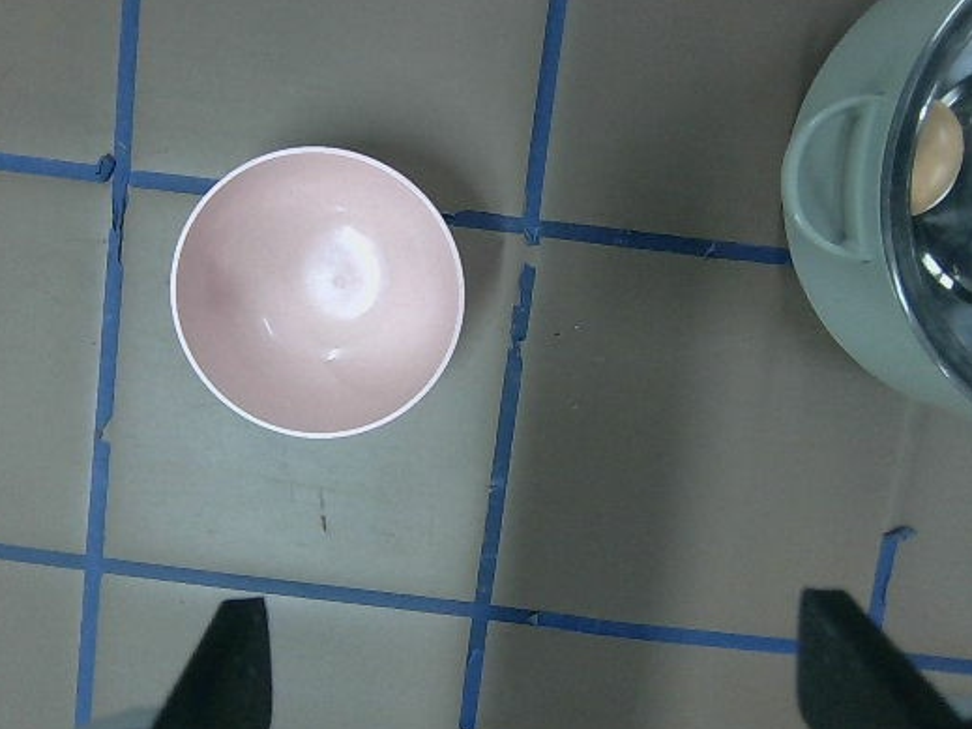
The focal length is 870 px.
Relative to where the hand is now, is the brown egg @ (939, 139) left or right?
right
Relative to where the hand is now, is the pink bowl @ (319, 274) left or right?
left
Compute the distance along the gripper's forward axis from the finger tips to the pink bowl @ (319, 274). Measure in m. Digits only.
0.344
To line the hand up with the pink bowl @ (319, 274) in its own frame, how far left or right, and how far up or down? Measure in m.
0.094 to the left; 0.040 up
